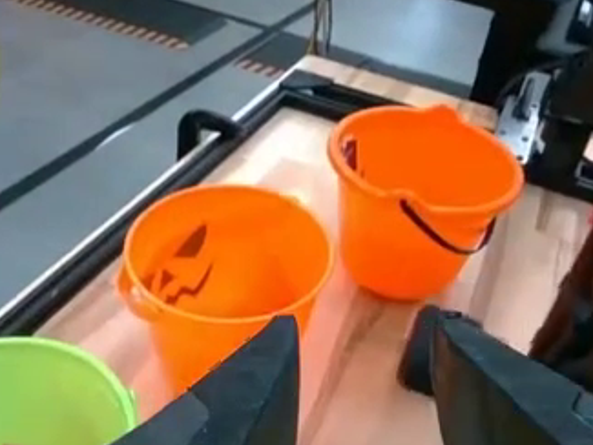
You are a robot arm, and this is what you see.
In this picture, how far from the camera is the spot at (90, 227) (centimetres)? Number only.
192.1
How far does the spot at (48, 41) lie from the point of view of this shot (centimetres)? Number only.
300.5
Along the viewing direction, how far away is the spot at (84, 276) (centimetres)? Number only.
52.7
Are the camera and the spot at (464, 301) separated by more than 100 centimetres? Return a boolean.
False
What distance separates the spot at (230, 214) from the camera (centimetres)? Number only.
48.4
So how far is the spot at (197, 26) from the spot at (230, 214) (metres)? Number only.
3.075
